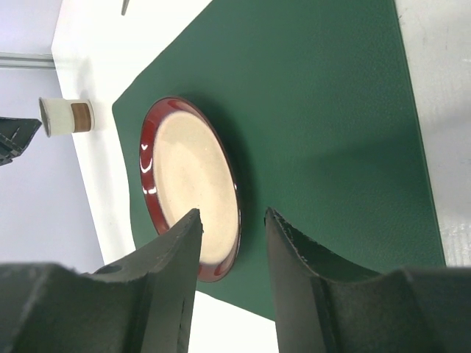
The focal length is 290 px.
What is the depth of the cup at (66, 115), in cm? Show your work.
Real size ≈ 6.6 cm
Edge pixels: (65, 99), (69, 133)
Size in pixels = √((69 − 65)² + (133 − 99)²) = 34 px
Depth = focal length × real size / size in pixels = 290 × 6.6 / 34 = 56.3 cm
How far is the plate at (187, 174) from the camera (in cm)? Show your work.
Real size ≈ 19.4 cm
Edge pixels: (164, 99), (216, 280)
Size in pixels = √((216 − 164)² + (280 − 99)²) = 188 px
Depth = focal length × real size / size in pixels = 290 × 19.4 / 188 = 29.9 cm
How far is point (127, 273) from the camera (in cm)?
6.9
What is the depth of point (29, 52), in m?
0.764
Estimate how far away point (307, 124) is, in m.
0.198
